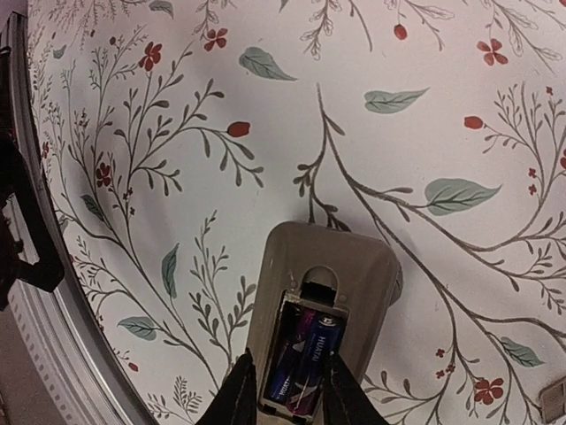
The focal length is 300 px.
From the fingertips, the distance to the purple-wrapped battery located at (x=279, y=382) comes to 17 millimetres.
